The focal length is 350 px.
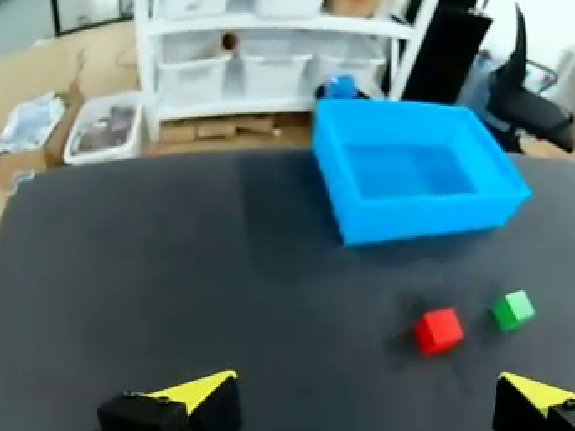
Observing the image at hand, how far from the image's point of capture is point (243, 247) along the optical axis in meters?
0.349

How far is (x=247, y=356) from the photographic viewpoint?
0.914 ft

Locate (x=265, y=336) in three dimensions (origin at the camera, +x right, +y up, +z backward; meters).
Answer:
(-0.021, -0.102, -0.292)

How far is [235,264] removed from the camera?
0.336 meters

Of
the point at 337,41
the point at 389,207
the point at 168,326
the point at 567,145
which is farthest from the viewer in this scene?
the point at 337,41

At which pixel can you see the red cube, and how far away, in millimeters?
(438, 327), 275 millimeters

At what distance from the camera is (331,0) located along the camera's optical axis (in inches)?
48.09

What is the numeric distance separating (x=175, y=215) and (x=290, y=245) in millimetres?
129

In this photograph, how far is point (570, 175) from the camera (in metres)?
0.510

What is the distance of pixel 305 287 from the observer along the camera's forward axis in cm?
32.5

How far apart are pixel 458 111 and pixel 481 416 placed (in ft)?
1.270

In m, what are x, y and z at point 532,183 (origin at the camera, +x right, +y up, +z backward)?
(0.387, 0.060, -0.469)

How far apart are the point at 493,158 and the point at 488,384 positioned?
281mm

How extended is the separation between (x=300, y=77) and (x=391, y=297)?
131.7 centimetres

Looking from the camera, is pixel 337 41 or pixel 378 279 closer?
pixel 378 279

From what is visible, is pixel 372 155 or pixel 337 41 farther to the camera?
pixel 337 41

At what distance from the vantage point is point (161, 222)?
0.358m

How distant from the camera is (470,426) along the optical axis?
0.240 meters
